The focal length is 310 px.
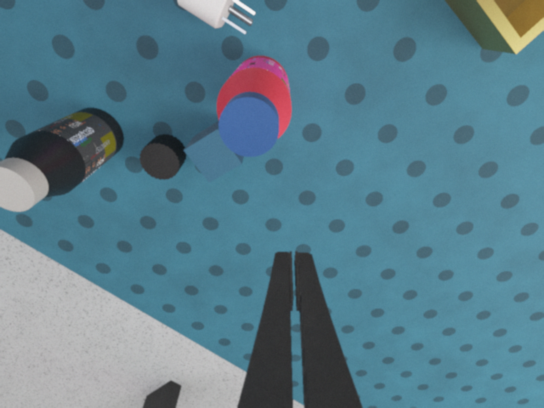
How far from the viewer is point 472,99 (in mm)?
251

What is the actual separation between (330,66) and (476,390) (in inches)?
20.63

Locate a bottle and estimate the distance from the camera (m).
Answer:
[253,110], 0.147 m

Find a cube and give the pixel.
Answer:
(212, 154)

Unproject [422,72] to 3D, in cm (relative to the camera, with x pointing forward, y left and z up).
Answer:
(24.2, -11.8, 10.3)

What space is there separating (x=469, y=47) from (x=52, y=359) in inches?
95.04

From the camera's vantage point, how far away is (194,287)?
1.211 feet

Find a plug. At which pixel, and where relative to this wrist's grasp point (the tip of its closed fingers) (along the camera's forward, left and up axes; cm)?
(217,12), offset (8.8, 4.1, 13.7)

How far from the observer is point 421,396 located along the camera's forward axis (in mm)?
481

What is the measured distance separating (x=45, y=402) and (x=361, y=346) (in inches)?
104.07

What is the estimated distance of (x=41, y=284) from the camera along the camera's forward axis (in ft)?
4.99

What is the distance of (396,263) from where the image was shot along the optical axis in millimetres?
342

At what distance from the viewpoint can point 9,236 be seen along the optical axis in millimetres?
1370

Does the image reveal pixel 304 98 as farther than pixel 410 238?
No

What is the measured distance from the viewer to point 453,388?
1.530ft

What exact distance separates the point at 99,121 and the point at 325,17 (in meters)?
0.19

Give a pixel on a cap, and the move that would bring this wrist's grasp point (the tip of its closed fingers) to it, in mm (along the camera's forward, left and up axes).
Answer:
[163, 156], offset (154, 98, 57)

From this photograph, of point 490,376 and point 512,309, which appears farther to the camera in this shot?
point 490,376

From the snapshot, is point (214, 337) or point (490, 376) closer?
point (214, 337)

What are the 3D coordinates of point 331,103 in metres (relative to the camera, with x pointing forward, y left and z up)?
(0.255, -0.050, 0.083)

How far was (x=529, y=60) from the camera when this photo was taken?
0.24 meters
